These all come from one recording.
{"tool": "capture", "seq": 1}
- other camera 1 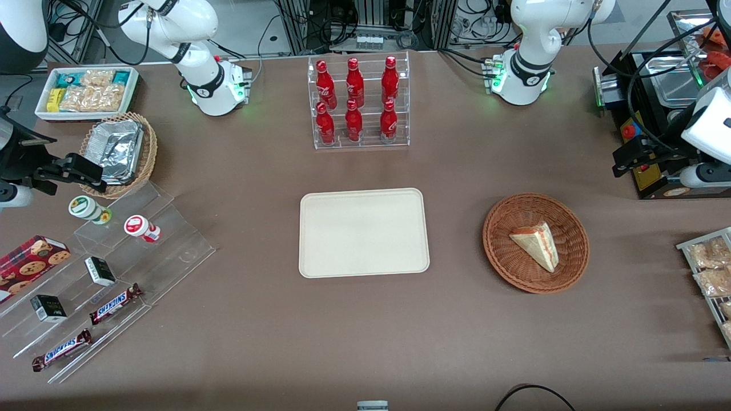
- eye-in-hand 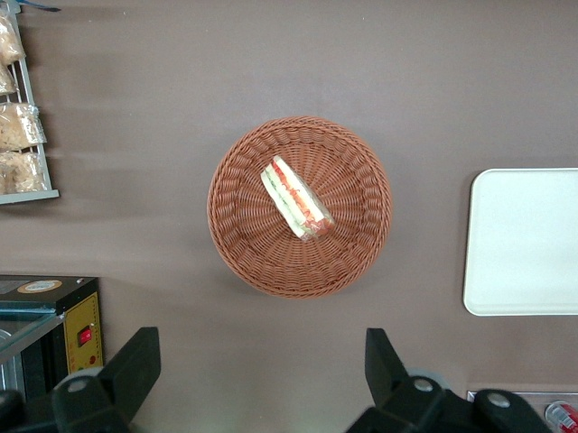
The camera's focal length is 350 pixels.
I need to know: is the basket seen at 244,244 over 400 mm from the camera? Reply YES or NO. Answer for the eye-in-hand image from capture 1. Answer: YES
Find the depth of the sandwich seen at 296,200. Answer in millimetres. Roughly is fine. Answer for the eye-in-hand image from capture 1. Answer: 500
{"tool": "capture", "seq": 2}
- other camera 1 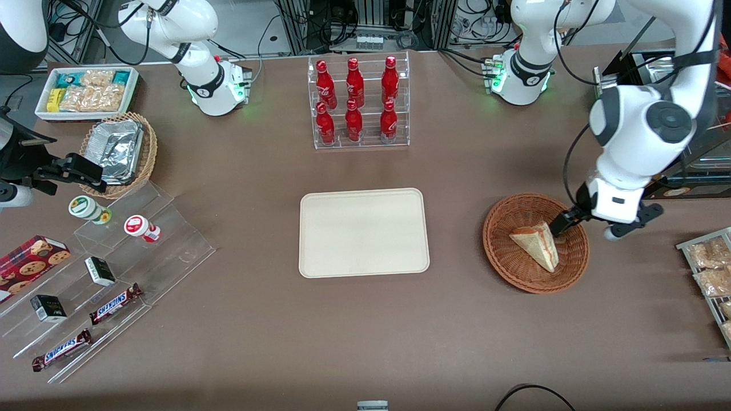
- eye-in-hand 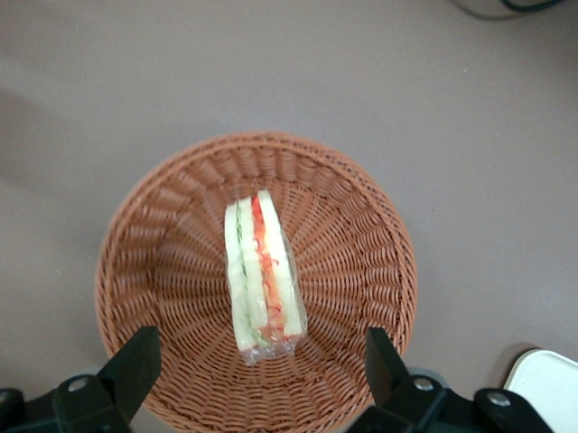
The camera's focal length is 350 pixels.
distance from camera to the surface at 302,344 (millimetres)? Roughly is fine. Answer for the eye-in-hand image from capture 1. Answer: 656
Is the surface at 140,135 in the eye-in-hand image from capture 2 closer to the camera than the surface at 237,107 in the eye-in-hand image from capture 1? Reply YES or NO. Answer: YES
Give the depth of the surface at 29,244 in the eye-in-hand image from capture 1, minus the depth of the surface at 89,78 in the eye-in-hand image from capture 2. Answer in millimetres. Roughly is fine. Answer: 270
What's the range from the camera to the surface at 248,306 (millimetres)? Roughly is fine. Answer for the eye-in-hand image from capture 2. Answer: 253
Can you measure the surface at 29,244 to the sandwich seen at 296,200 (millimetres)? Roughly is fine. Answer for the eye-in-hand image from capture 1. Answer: 503
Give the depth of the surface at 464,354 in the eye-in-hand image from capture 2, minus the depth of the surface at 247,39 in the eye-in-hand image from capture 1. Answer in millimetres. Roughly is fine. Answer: -177
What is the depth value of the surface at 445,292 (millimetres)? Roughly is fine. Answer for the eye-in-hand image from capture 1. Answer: 636
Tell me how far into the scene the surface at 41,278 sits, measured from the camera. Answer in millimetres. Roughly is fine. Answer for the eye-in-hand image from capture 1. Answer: 616
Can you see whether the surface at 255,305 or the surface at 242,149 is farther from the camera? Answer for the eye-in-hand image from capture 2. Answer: surface at 242,149
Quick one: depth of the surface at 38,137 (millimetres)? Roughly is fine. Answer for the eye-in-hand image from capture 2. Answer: 356
